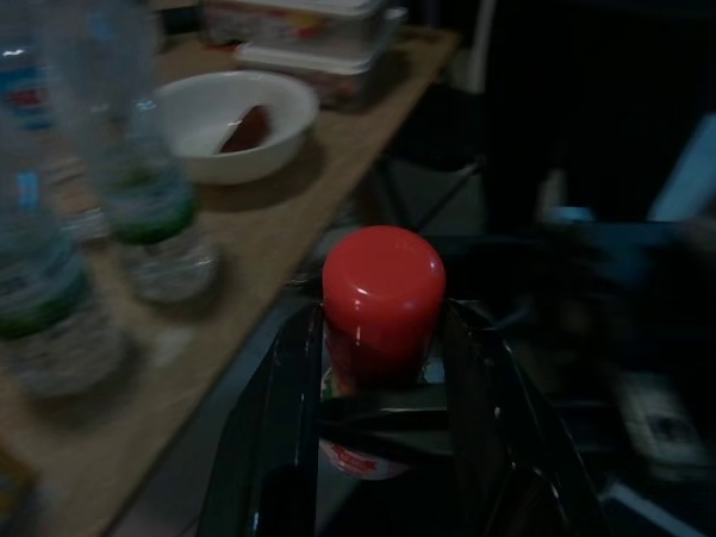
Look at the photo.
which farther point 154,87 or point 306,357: point 154,87
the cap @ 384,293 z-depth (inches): 4
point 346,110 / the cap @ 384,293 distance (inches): 18
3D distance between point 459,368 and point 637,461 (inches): 2
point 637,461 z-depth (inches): 4
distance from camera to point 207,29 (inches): 22
